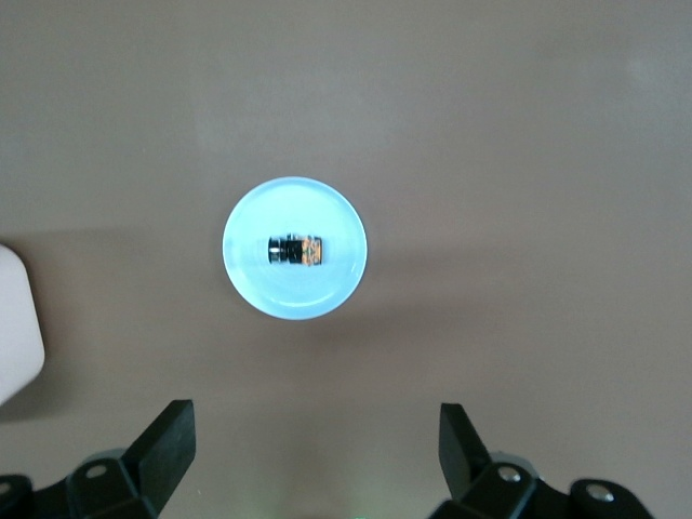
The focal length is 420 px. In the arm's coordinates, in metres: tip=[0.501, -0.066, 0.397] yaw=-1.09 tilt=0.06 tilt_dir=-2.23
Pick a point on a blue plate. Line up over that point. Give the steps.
Blue plate: at (284, 205)
Going straight down, the gripper lands at: (330, 256)
Error right in the image ≈ -0.058 m
Error up in the image ≈ 0.069 m
Image right, in the arm's axes = (cos(yaw), sin(yaw)) = (cos(-1.09), sin(-1.09)) = (0.462, -0.887)
Image up, in the arm's axes = (-sin(yaw), cos(yaw)) = (0.887, 0.462)
Move = error right * image right + error up * image up = -0.058 * (0.462, -0.887) + 0.069 * (0.887, 0.462) = (0.034, 0.083) m
New position = tip + move = (0.501, -0.066) + (0.034, 0.083) = (0.535, 0.017) m
Length of the move = sqrt(0.034^2 + 0.083^2) = 0.090 m
Already lined up (within 0.02 m)? 0.090 >= 0.02, so no
